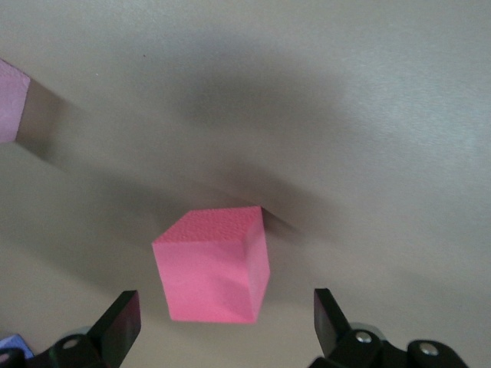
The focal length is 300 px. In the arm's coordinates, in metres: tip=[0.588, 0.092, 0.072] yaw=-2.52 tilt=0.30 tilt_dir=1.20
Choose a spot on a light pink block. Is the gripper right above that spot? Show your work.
Light pink block: pixel (14, 82)
Going straight down, the gripper lands at: (236, 276)
Gap right in the picture ≈ -0.195 m
Gap up in the picture ≈ 0.120 m
Picture right, in the arm's axes = (cos(yaw), sin(yaw)) = (cos(-2.52), sin(-2.52)) = (-0.813, -0.582)
Picture up, in the arm's axes = (-sin(yaw), cos(yaw)) = (0.582, -0.813)
Move = gap right × picture right + gap up × picture up = -0.195 × (-0.813, -0.582) + 0.120 × (0.582, -0.813) = (0.228, 0.016) m
New position = tip + move = (0.588, 0.092) + (0.228, 0.016) = (0.816, 0.108) m
Distance to move = √(0.228² + 0.016²) = 0.229 m
Lined up (within 0.02 m)? 0.229 ≥ 0.02, so no
